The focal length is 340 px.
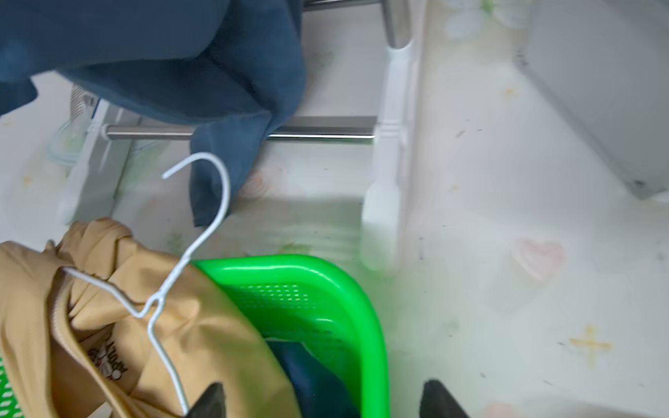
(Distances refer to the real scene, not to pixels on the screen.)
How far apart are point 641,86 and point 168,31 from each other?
0.991ft

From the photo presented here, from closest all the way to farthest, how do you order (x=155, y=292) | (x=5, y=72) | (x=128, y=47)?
(x=5, y=72), (x=128, y=47), (x=155, y=292)

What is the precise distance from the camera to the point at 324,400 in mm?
259

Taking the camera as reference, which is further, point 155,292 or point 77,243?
point 77,243

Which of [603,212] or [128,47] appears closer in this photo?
[128,47]

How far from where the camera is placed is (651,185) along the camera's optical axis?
26.4 cm

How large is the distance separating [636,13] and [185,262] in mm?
309

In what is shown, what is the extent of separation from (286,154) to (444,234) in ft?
0.612

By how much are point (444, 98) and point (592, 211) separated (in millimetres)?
158

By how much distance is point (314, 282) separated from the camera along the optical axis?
237mm

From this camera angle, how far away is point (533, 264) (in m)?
0.289

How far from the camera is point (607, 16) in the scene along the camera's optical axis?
8.77 inches

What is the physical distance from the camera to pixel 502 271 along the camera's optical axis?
293 mm

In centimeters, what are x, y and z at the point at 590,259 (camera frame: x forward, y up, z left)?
(27.9, -3.7, -20.3)

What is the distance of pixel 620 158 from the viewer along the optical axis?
278mm

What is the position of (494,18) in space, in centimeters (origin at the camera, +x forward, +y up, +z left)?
(35.6, 18.5, -16.6)

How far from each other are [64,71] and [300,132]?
21.2 cm

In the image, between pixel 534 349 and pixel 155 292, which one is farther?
pixel 534 349

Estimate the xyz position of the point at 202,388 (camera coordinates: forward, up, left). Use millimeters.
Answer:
(231, -114, 90)

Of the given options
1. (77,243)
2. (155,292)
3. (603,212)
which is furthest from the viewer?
(603,212)

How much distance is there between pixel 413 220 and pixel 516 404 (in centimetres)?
15.4

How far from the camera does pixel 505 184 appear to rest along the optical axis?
0.311 m

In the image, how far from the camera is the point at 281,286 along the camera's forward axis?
0.259 metres
